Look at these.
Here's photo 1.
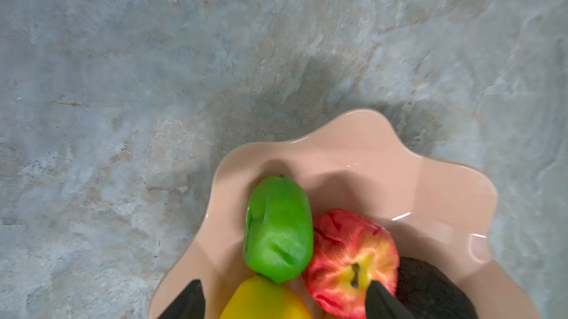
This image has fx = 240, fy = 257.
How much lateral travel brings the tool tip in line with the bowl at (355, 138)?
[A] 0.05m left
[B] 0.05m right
B
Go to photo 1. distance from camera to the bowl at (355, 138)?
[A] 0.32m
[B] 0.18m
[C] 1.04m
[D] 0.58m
B
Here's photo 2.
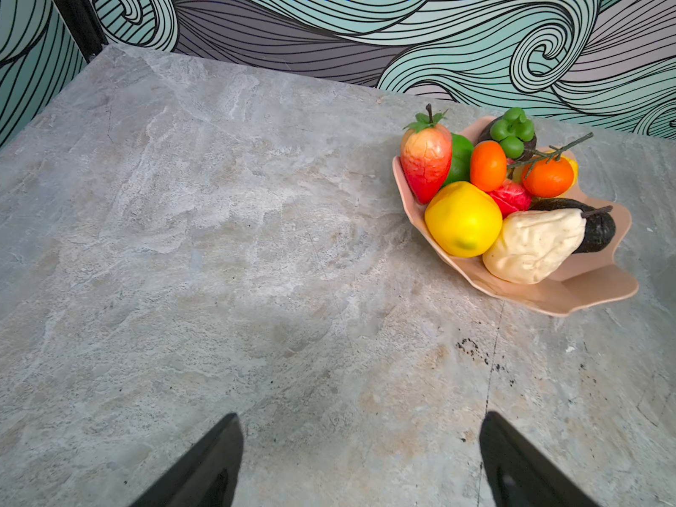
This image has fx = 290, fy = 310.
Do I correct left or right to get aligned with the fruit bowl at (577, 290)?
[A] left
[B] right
B
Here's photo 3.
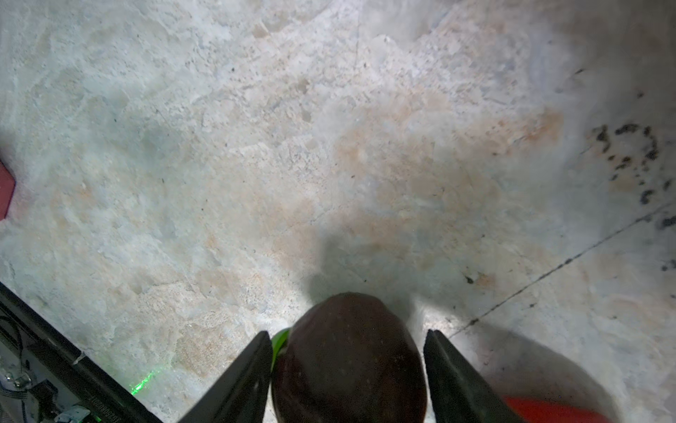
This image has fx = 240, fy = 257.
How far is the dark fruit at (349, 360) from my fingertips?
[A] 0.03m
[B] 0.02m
B
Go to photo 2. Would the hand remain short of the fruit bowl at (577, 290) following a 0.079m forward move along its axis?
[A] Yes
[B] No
A
